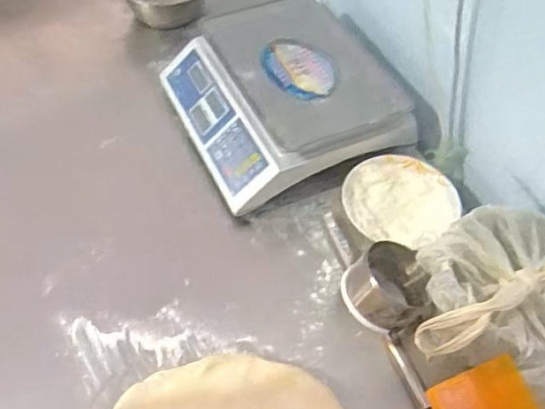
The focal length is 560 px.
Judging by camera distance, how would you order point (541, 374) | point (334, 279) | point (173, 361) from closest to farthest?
point (541, 374) → point (173, 361) → point (334, 279)

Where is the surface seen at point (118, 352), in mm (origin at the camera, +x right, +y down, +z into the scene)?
(-205, 196, 740)

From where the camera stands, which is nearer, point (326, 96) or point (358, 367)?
point (358, 367)

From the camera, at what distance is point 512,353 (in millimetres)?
650

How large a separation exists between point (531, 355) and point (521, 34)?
1.350 feet

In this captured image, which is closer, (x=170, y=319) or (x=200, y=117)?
(x=170, y=319)

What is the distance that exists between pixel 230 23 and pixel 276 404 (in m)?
0.634

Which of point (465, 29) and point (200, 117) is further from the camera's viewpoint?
point (200, 117)

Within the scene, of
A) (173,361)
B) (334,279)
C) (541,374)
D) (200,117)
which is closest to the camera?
(541,374)

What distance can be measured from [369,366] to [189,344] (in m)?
0.240

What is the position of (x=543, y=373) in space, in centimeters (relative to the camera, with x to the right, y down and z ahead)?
(30.8, 19.2, 64.5)

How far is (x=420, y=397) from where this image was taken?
719 mm

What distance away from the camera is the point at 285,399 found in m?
0.656

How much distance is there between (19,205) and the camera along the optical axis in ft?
2.965

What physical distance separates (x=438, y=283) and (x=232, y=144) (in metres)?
0.371

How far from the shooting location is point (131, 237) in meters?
0.855

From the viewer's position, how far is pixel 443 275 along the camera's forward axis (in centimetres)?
69.7

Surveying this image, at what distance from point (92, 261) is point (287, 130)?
0.348 m

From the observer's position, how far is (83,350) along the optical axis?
0.739 meters

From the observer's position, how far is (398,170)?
2.900 feet

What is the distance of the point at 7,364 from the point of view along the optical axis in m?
0.716

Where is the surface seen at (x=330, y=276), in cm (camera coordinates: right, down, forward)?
(8.4, 10.5, 81.5)

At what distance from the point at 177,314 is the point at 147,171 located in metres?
0.269
